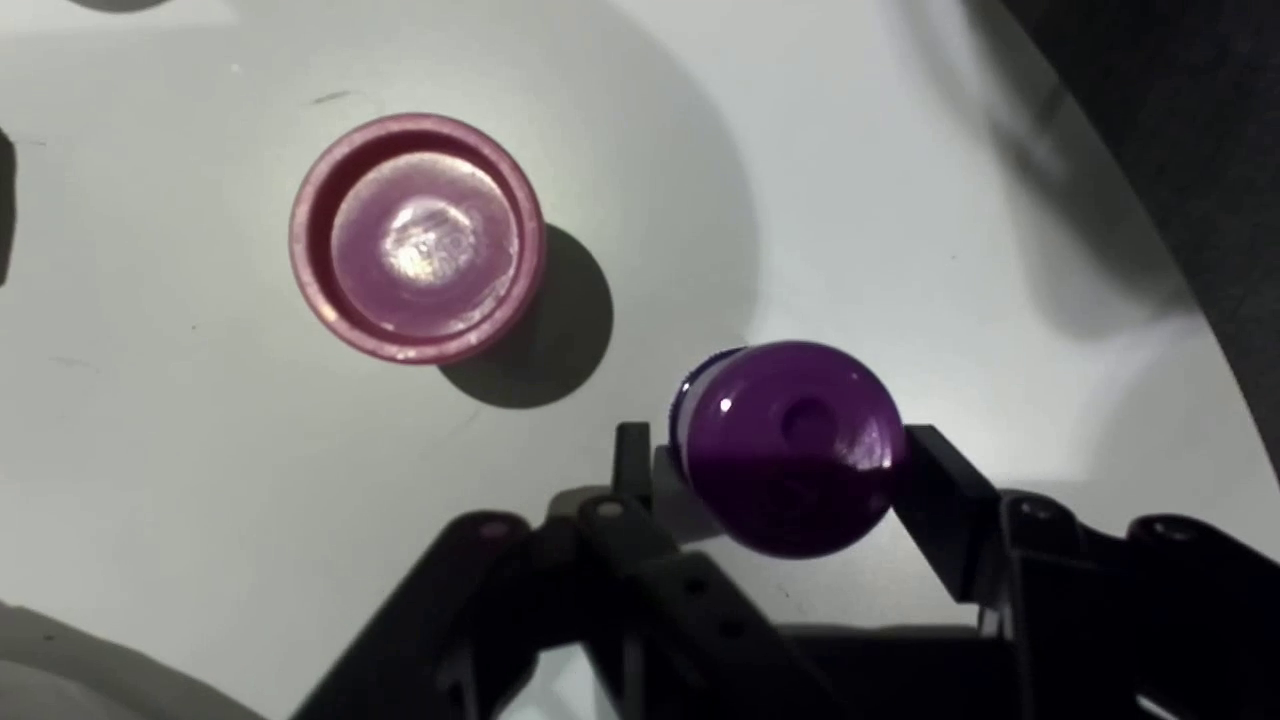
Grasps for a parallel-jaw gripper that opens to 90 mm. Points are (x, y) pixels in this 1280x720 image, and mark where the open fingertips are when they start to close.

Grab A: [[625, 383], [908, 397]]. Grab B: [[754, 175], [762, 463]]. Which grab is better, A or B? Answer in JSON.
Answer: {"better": "A", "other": "finger_hits_object"}

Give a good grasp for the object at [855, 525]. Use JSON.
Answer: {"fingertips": [[695, 554], [833, 311]]}

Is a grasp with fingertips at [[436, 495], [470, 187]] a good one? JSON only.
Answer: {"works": false, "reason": "finger_hits_object"}

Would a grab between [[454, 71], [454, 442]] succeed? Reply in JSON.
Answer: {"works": true}

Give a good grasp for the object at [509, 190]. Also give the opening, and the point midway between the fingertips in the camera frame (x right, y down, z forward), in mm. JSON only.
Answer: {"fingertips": [[374, 389], [525, 125]], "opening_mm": 74, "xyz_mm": [-47, -26, 178]}

